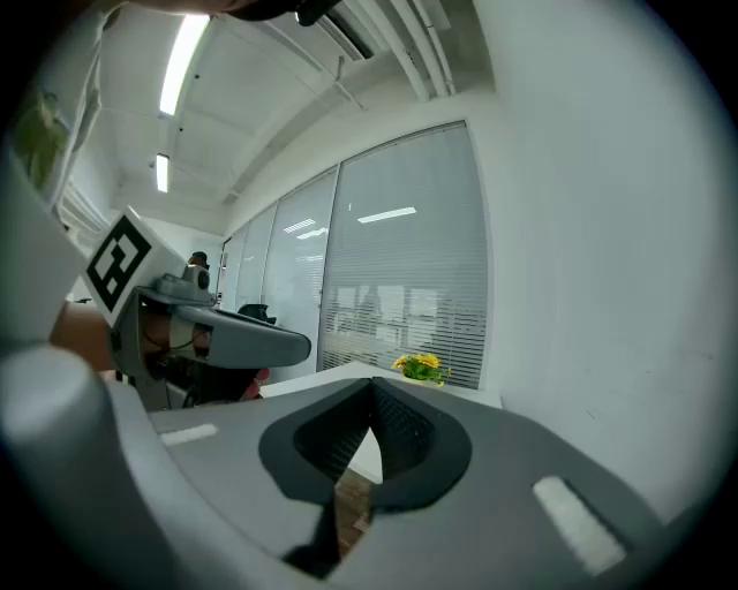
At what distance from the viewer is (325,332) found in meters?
1.253

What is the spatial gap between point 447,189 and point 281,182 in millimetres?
2214

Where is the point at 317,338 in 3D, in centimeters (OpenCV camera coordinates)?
(-40.3, 35.6, 125.9)

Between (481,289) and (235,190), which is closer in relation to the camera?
(481,289)

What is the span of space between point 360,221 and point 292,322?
3.419 feet

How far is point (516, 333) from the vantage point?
0.597 metres

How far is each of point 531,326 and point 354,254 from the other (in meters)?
1.060

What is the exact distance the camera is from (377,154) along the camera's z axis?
1153mm

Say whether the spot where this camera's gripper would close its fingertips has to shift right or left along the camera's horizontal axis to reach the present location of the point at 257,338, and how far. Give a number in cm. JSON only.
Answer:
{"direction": "left", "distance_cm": 7.9}

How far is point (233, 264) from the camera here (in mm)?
2796

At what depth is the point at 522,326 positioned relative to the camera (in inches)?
22.95

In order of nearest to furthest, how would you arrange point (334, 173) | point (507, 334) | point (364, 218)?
point (507, 334) < point (364, 218) < point (334, 173)

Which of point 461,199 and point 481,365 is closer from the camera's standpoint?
point 481,365

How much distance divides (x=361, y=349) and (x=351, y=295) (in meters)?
0.360

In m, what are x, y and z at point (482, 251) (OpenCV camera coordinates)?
(0.531, -0.188, 0.736)

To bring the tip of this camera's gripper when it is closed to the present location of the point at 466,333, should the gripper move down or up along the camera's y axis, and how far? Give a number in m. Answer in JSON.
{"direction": "down", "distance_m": 0.147}

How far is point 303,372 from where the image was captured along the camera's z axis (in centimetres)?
132.1

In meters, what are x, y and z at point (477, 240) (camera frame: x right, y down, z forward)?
(0.519, -0.248, 0.751)

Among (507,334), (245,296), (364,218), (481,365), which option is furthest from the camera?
(245,296)

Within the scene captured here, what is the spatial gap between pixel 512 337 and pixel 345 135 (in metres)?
2.147

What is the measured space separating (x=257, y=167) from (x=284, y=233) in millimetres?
2206

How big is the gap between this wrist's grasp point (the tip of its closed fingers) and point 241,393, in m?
0.123

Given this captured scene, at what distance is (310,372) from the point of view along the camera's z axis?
4.164ft

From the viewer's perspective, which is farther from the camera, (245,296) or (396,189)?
(245,296)

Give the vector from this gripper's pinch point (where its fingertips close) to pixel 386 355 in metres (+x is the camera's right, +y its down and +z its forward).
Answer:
(0.098, 0.318, 0.859)

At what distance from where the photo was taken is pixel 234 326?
10.6 centimetres

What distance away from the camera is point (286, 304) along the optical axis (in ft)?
5.124
